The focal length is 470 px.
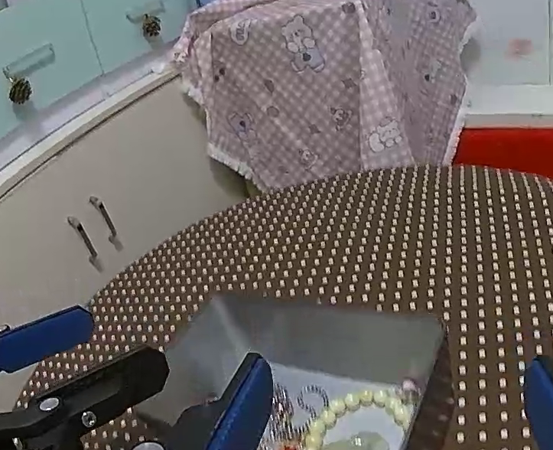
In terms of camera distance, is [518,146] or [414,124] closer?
[414,124]

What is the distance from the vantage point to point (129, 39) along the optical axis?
106.2 cm

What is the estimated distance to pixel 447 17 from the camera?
122.0cm

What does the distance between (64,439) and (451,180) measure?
15.76 inches

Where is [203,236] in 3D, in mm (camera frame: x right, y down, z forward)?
(-75, 11, 480)

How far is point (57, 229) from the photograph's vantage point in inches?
33.00

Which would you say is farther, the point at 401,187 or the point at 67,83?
the point at 67,83

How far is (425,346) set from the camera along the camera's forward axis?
0.727 feet

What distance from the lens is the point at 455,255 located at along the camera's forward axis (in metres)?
0.341

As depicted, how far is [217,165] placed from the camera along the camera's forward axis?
1.246 meters

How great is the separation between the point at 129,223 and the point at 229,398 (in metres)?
0.950

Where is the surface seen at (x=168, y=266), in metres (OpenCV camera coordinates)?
(-0.106, 0.039, 0.453)

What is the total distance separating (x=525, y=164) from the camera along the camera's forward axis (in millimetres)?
1249

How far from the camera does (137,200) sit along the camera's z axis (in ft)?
3.323

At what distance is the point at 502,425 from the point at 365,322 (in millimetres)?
94

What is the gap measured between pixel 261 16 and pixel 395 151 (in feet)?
1.452

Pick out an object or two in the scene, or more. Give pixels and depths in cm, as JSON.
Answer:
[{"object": "dotted tabletop", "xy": [549, 282], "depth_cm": 28.8}]

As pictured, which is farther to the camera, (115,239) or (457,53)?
(457,53)
